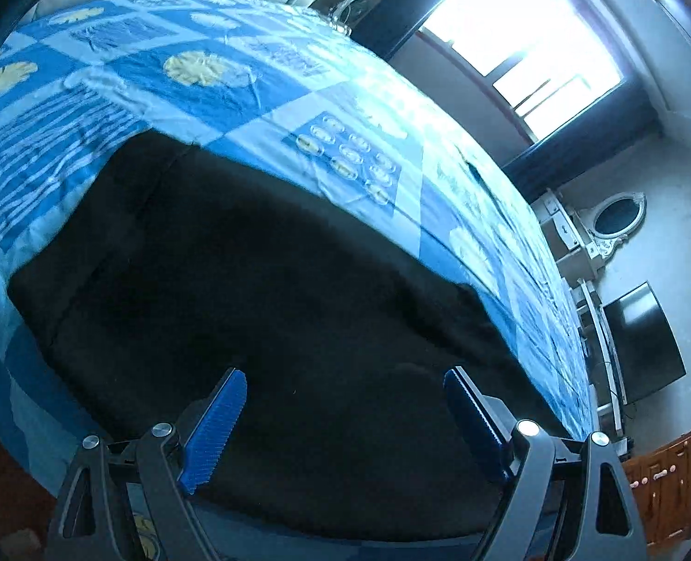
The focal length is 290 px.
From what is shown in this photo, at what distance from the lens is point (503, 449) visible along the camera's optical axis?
0.201 ft

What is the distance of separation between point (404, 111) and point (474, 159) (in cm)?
40.2

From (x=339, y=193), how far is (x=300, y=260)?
125mm

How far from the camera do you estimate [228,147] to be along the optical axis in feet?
0.739

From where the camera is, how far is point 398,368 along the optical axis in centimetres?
19.1

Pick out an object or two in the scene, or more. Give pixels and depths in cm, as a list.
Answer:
- patterned blue bedsheet [232, 101]: 26.7 cm

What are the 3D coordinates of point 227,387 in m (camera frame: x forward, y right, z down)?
(0.092, -0.044, 0.039)

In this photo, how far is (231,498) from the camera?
0.317 feet

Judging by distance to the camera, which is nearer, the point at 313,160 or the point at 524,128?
the point at 313,160

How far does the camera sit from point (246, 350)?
0.466ft

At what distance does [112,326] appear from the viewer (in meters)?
0.104

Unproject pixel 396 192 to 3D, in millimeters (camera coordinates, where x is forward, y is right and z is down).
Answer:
(351, 67, -116)

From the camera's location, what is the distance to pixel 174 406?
0.105 m

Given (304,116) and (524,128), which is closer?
(304,116)

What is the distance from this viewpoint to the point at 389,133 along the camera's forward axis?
1.585 ft

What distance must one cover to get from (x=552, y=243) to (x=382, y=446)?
2.805 meters

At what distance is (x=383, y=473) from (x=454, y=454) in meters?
0.068
